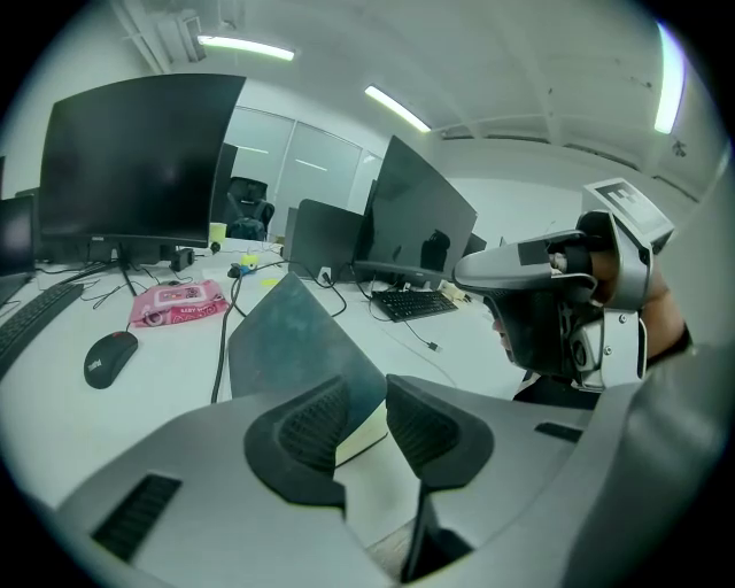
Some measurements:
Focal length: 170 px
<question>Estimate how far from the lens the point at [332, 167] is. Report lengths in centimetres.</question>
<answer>It's roughly 276.6 centimetres from the lens.</answer>
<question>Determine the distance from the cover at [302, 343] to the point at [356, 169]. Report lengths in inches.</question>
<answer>I get 146.7 inches.</answer>
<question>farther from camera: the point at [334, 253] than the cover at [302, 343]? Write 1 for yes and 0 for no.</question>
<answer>1</answer>
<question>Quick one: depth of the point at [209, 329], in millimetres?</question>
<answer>226 millimetres, roughly.</answer>
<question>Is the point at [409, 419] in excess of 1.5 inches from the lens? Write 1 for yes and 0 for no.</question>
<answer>1</answer>
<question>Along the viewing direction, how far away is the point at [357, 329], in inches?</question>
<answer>The point at [357, 329] sits about 15.0 inches away.</answer>
